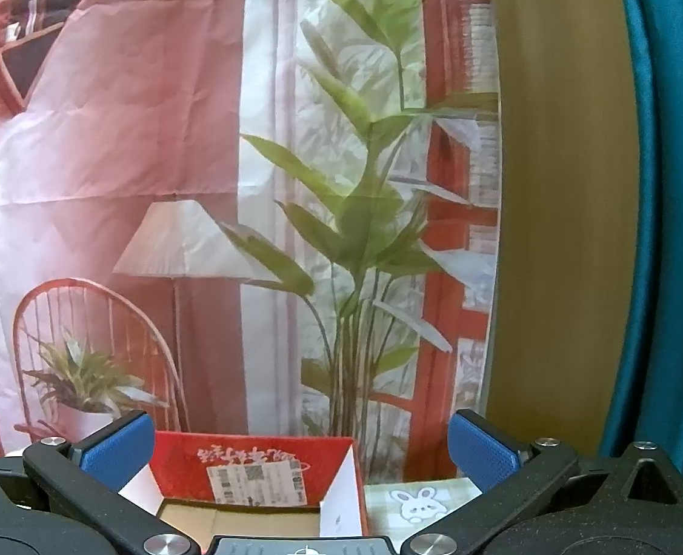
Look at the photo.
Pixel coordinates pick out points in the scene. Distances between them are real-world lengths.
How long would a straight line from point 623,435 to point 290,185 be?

706 millimeters.

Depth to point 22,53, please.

657 millimeters.

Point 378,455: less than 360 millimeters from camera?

No.

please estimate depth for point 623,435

651 millimeters.

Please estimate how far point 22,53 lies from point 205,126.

476 millimeters.

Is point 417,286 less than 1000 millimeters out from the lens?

Yes.

